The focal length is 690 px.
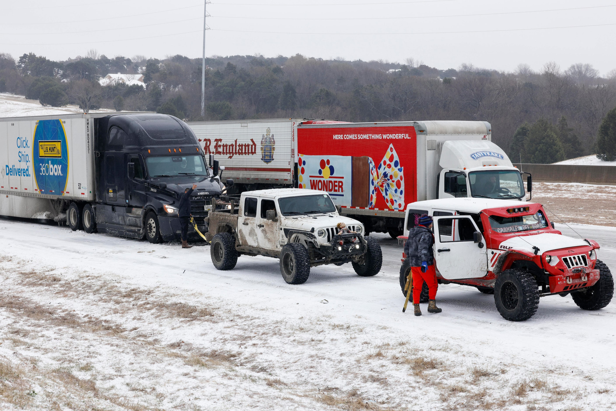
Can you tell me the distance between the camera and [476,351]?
890 cm

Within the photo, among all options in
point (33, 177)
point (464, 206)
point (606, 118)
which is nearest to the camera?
point (464, 206)

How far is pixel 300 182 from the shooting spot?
22.5m

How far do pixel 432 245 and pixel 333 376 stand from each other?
10.8 feet

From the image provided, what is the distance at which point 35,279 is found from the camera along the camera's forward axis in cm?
1526

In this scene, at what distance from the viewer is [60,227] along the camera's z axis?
24.7 metres

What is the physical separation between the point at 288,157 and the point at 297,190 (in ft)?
26.6

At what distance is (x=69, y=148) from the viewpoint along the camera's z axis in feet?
76.2

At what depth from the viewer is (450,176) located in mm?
18047

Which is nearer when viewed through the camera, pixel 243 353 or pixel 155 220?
pixel 243 353

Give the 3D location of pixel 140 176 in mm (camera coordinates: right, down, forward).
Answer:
(-5046, -884, 20750)

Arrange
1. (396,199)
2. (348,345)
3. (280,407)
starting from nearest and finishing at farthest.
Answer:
(280,407)
(348,345)
(396,199)

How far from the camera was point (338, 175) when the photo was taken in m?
20.8

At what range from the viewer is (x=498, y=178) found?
713 inches

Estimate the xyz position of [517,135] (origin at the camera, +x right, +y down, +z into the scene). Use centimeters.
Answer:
(2200, -730, 7238)

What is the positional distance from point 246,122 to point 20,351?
1670 cm

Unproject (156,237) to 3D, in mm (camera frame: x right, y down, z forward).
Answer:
(-4398, 935, 20016)

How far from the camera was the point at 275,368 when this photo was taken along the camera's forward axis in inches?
353

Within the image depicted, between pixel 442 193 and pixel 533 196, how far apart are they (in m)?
21.2

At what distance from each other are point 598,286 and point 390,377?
4.36 meters

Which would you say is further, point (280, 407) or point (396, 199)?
point (396, 199)

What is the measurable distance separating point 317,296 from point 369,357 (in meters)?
3.64

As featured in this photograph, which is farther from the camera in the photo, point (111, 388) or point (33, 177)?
point (33, 177)
